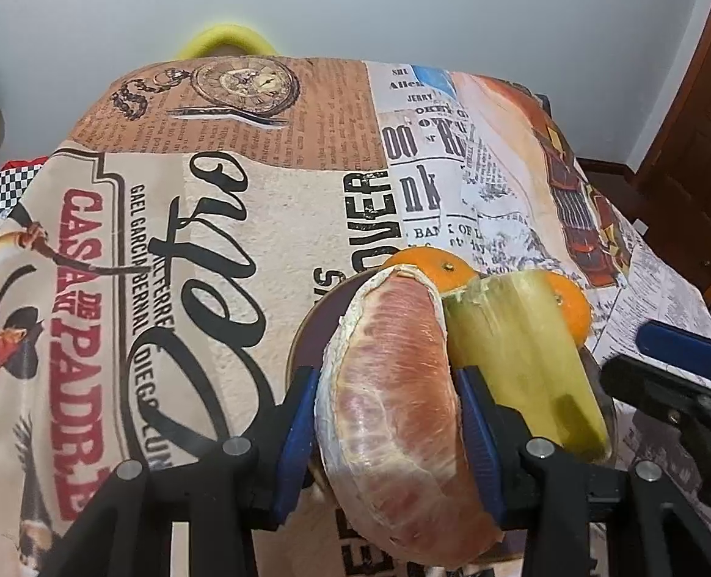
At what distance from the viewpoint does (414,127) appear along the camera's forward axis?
14.54 inches

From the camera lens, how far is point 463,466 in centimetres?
9.0

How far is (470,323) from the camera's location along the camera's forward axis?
148 mm

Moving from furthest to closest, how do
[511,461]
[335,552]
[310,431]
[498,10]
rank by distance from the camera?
[498,10] → [335,552] → [310,431] → [511,461]

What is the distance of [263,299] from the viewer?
23.5 cm

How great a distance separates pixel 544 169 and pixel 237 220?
31.0cm

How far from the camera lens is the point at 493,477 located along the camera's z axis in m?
0.07

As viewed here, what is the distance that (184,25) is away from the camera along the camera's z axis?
0.82 metres

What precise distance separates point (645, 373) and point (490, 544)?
8.4 cm

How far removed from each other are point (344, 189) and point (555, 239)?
0.640 ft

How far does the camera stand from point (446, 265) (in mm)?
196

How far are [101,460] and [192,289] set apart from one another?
11.9 centimetres

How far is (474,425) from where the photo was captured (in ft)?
0.29

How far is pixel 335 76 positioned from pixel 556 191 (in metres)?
0.30

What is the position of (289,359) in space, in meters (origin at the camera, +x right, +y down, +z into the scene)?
(-0.035, 0.037, 0.195)

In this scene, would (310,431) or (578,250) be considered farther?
(578,250)

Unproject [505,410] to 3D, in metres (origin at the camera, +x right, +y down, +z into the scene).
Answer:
(0.039, 0.032, 0.089)

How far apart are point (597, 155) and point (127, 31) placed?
85.01 inches

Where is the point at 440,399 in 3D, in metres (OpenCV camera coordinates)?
(0.023, 0.031, 0.101)

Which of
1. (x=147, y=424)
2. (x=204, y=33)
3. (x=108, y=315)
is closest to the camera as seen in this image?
(x=147, y=424)

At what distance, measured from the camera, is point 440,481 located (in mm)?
88

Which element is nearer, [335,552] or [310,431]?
[310,431]

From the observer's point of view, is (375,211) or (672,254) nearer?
(375,211)
